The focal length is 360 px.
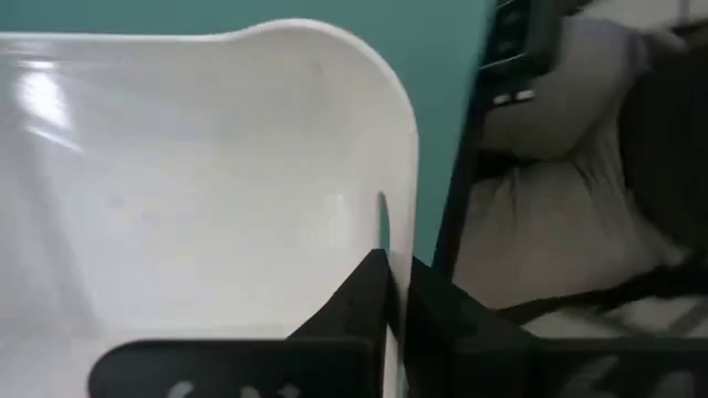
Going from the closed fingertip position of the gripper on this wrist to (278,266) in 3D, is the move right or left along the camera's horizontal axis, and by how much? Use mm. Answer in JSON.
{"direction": "left", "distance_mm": 54}

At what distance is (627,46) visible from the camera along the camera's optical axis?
40.4 cm

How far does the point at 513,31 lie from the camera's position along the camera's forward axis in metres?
0.23

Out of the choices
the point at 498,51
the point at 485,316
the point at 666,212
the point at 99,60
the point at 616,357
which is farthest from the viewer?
the point at 666,212

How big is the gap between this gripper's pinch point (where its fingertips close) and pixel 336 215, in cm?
9.0

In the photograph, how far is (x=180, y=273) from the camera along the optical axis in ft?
0.64

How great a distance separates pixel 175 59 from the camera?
0.588ft

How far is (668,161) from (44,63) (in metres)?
0.52

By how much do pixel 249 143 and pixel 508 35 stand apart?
7.12 inches

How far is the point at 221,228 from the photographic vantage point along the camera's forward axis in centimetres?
19.8

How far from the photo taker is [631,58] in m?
0.40

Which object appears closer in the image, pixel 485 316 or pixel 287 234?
pixel 485 316

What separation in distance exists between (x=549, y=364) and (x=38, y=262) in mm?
224

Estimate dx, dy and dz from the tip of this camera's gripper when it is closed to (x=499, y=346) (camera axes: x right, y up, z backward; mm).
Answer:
(7, 1, 65)

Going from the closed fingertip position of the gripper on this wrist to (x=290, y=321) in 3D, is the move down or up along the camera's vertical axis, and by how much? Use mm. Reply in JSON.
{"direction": "down", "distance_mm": 48}

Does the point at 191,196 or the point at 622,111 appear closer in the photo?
the point at 191,196

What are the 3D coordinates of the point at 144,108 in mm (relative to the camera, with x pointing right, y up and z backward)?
(-110, 48, -184)

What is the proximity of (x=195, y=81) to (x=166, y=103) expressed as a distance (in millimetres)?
19

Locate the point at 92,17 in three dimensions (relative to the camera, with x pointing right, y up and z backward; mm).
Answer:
(-131, 92, -176)

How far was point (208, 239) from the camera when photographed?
0.648 ft

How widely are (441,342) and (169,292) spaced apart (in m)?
0.18

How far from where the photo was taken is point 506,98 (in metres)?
0.25

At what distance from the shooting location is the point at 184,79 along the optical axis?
183 mm

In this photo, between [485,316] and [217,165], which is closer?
[485,316]

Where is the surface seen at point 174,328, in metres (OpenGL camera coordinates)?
(-0.101, -0.070, -0.196)

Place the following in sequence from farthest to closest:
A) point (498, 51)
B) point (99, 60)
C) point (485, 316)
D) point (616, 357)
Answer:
point (498, 51) > point (99, 60) > point (485, 316) > point (616, 357)
